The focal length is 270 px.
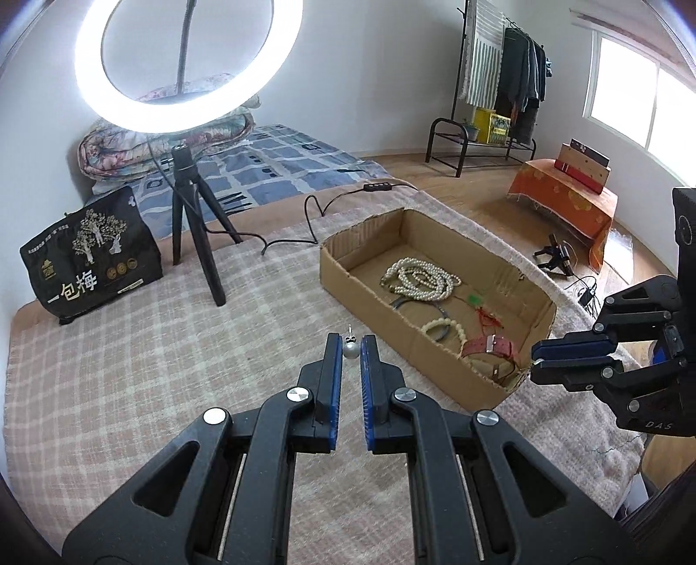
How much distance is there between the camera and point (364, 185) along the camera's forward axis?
576mm

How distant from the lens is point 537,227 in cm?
125.4

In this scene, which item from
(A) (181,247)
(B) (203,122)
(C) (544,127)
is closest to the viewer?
(B) (203,122)

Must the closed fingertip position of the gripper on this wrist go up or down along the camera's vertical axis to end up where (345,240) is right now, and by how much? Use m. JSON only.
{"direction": "up", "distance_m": 0.078}

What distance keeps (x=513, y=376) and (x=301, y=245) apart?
13.31 inches

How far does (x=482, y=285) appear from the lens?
1.112 feet

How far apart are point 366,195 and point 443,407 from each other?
449 millimetres

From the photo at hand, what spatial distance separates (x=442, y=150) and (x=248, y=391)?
239.5 centimetres

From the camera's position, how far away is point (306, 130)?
150.6cm

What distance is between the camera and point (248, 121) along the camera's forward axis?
0.882 metres

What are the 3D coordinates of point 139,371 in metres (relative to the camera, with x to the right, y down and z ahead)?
(-0.237, 0.110, 0.220)

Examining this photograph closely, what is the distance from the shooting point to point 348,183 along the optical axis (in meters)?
0.645

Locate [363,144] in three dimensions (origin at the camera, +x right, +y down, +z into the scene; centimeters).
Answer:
(10.6, -93.8, 177.6)

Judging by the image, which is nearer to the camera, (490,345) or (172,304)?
(490,345)

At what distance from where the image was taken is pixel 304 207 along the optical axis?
1.651 ft

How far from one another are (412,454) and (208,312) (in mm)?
303

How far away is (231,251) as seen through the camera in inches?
15.36

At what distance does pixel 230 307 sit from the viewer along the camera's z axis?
0.307m

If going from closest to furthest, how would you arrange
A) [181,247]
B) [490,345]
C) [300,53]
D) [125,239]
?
[490,345] < [125,239] < [181,247] < [300,53]

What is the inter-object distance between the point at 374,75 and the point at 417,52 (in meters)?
0.452

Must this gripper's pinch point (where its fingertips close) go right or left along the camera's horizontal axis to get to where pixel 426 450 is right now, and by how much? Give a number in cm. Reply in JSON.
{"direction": "right", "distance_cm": 2.0}

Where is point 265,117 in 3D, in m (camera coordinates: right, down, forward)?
(-0.485, -0.917, 1.315)

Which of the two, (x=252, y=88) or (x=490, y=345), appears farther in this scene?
(x=252, y=88)

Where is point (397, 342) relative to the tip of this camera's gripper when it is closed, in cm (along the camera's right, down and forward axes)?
(4.9, 3.4, 13.0)

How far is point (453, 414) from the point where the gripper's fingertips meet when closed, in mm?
68

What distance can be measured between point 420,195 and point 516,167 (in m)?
2.509
